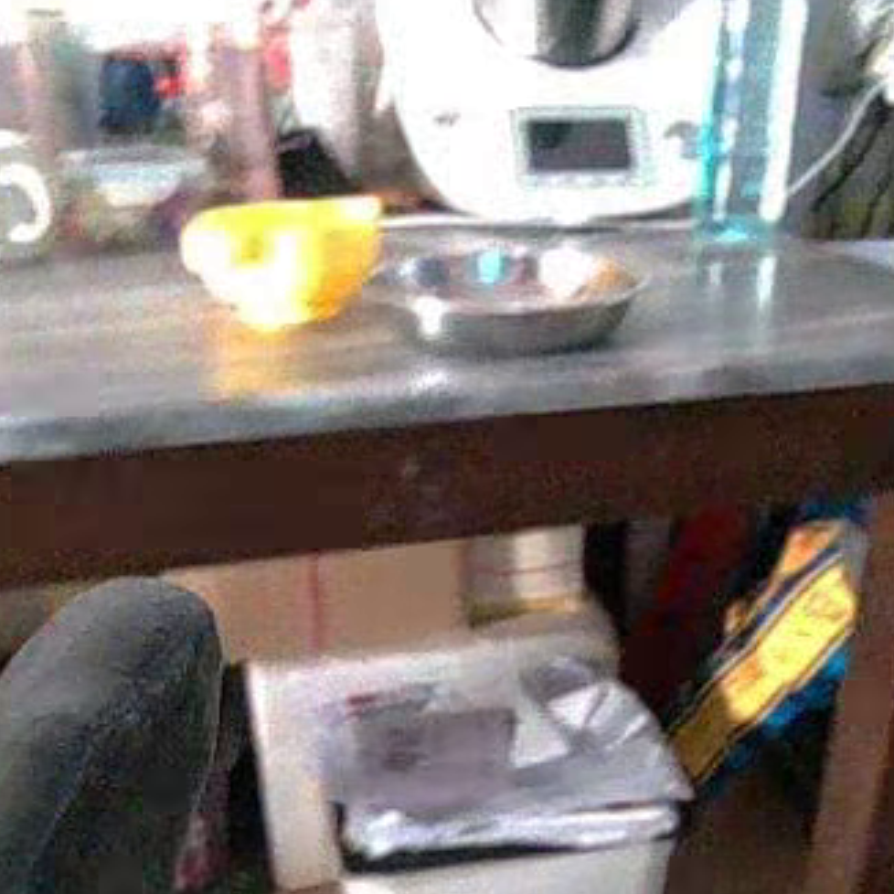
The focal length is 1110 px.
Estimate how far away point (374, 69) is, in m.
1.098
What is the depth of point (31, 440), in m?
0.507
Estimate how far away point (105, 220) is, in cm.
85.2
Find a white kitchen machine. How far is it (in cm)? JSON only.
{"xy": [544, 56], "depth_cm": 95.6}
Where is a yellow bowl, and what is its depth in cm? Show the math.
Location: (283, 261)
Endpoints: (191, 270), (377, 259)
Span in the image = sqrt((377 - 191)**2 + (270 - 259)**2) = 186 px
Actual span ~ 10.6 cm
Distance from the camera = focal length * actual span / span in the image = 1110 * 10.6 / 186 = 63.3 cm
